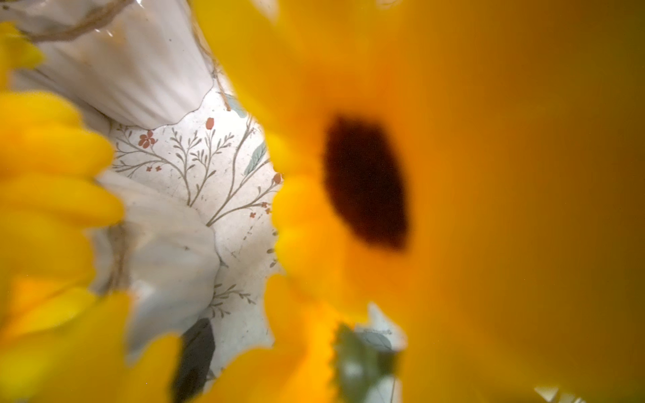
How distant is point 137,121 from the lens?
15.4 centimetres

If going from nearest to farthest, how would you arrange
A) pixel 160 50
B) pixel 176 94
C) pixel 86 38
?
pixel 86 38, pixel 160 50, pixel 176 94

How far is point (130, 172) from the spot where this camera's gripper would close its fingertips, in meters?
0.16

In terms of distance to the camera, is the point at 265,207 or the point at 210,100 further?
the point at 210,100

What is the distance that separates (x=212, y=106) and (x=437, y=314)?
7.18 inches

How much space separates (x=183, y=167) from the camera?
0.513 feet

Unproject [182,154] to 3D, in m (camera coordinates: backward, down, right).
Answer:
(-0.159, -0.031, -0.098)

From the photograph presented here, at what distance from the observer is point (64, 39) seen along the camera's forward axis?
10.2 cm

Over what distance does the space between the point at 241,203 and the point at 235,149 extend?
0.124 ft

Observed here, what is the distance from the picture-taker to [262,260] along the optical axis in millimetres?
139

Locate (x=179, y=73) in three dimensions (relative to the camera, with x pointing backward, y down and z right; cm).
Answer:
(-14.2, -7.6, -9.0)

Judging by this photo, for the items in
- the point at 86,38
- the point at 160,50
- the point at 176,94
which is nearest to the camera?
the point at 86,38

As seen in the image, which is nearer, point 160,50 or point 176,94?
point 160,50

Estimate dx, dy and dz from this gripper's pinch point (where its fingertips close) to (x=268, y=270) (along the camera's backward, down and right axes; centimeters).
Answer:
(-4.3, -1.1, -3.3)

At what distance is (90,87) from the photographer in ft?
0.41

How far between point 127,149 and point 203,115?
0.189 ft

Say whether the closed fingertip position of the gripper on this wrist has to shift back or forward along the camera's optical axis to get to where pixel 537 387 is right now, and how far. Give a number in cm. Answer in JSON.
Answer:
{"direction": "back", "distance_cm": 3.7}

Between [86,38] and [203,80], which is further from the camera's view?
[203,80]

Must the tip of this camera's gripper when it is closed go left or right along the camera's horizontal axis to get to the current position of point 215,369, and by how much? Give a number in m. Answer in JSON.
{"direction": "left", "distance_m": 0.059}

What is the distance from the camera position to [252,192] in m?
0.15

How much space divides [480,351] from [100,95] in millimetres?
213

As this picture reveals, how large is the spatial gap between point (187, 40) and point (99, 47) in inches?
1.79

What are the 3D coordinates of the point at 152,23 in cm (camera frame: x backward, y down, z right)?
(-11.8, -8.7, -8.9)

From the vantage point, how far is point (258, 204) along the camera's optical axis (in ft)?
0.49

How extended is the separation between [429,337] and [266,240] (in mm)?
100

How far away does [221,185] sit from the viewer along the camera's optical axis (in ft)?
0.50

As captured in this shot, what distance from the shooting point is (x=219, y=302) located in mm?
133
